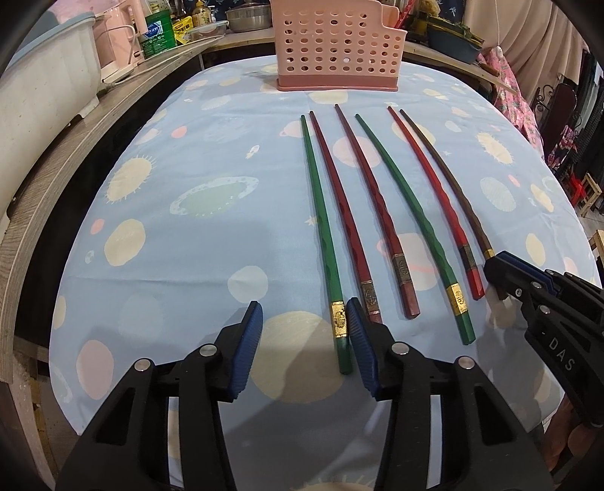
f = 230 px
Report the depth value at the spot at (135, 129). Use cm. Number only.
26.0

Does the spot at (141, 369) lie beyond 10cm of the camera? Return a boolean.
false

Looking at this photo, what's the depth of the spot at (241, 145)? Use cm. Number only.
20.4

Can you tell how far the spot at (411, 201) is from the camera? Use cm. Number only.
16.1

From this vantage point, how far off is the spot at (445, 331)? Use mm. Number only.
115

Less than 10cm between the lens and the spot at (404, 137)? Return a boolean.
false

